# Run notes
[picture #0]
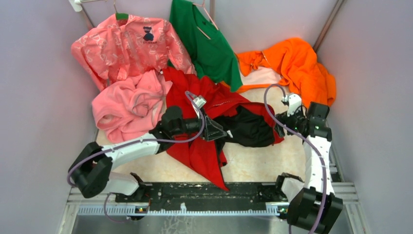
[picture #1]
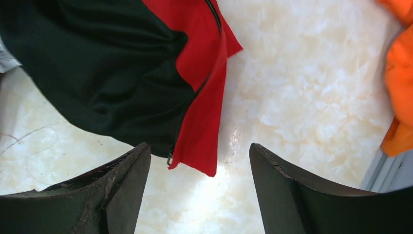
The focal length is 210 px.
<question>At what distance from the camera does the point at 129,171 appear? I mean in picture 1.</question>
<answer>104 mm</answer>
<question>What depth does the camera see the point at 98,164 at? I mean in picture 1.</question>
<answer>276 mm</answer>
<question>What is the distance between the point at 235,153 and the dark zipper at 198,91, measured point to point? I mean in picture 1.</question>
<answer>128 mm</answer>
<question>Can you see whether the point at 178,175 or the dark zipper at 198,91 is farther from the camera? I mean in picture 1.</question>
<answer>The point at 178,175</answer>
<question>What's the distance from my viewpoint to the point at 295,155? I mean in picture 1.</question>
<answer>282 mm</answer>
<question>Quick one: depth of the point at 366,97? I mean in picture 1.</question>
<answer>284 mm</answer>
